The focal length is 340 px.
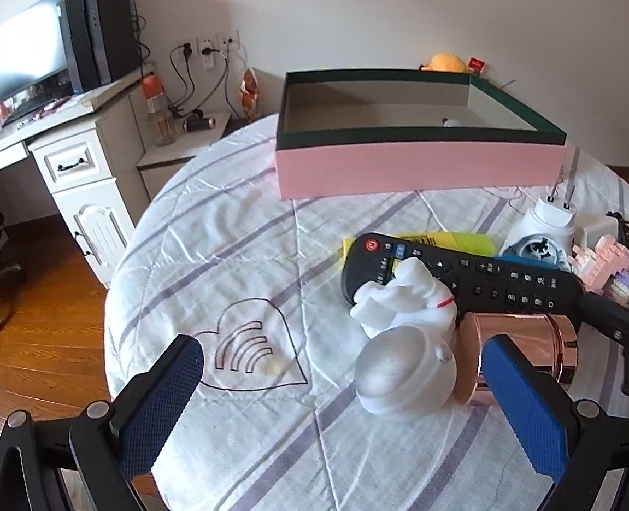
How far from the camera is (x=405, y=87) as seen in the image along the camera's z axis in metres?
0.430

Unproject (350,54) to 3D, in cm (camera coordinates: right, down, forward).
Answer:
(13.3, -81.4, 119.2)

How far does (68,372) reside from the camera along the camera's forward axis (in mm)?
916

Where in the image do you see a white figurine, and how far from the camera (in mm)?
[405, 356], 125 mm

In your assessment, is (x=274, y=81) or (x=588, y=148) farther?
(x=588, y=148)

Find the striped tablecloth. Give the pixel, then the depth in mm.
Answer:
(260, 454), 132 mm

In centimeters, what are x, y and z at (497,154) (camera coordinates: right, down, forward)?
(16.2, -8.9, 25.9)

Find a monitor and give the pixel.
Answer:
(28, 45)

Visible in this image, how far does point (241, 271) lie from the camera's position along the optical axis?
21.9cm

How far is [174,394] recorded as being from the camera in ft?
0.291

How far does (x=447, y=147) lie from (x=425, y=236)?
0.094m

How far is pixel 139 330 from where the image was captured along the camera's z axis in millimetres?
186

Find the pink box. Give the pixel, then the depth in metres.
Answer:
[419, 137], 0.250 metres

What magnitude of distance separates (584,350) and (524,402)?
5.04 inches

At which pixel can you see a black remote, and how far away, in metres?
(463, 277), 0.177 metres

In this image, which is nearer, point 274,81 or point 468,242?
point 468,242

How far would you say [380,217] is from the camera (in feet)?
0.837

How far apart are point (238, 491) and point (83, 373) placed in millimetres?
1157

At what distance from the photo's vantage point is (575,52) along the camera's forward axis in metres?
1.123

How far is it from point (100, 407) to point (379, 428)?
0.116 m

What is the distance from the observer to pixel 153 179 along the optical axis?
3.520ft

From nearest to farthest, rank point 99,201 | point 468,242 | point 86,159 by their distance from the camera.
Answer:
point 468,242
point 86,159
point 99,201

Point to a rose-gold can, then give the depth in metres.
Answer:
[531,329], 0.123 metres
